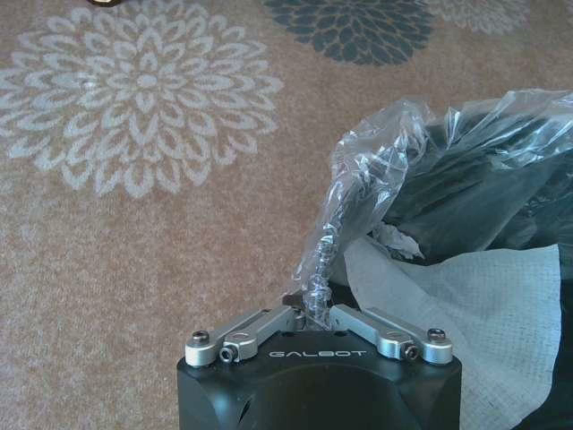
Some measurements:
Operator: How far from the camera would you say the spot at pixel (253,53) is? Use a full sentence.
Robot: The depth of the spot at pixel (253,53) is 65.4 centimeters.
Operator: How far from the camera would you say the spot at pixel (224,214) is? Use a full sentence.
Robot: The depth of the spot at pixel (224,214) is 50.2 centimeters.
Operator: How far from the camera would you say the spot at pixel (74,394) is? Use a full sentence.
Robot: The depth of the spot at pixel (74,394) is 38.0 centimeters.
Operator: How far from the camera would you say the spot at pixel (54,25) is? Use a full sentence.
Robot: The depth of the spot at pixel (54,25) is 60.6 centimeters.
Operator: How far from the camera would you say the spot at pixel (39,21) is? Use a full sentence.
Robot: The depth of the spot at pixel (39,21) is 60.4 centimeters.
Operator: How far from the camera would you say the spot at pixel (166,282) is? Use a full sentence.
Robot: The depth of the spot at pixel (166,282) is 44.7 centimeters.
